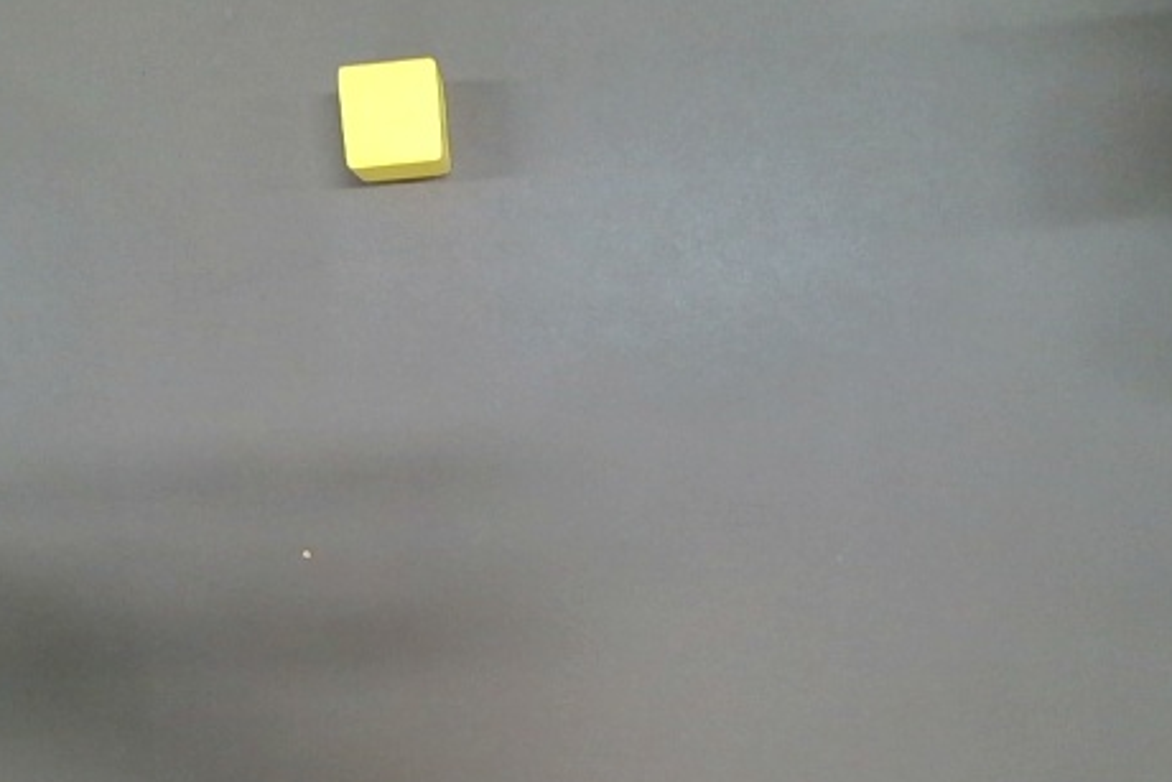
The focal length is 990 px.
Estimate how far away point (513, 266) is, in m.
0.55
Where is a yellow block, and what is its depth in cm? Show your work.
Position in the image: (391, 103)
Edges: (342, 126), (443, 116)
Span in pixels = sqrt((443 - 342)**2 + (126 - 116)**2) = 101 px
True span ~ 5.1 cm
Depth = focal length * true span / span in pixels = 990 * 5.1 / 101 = 50.0 cm
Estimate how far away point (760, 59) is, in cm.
52.6
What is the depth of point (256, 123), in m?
0.54
